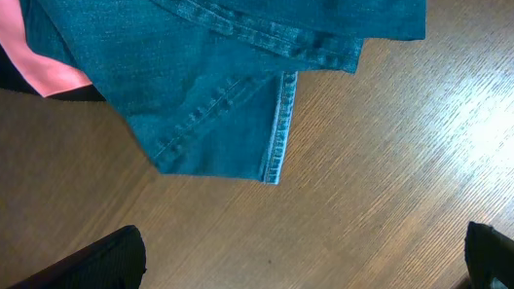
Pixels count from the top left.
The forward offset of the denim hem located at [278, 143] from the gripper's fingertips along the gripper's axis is 182 mm.
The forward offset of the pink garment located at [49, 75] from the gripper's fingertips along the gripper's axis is 157 mm.
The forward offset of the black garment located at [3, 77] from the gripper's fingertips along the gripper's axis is 159 mm.
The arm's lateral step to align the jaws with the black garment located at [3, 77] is 222 mm to the left.
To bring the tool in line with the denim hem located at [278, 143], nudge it left.
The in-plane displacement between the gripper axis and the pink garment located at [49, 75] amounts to 185 mm to the left and 10 mm up.
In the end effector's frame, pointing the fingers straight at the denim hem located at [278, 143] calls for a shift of 15 mm to the left and 60 mm down.
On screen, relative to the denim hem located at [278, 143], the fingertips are lower.
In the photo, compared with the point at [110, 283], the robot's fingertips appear higher.
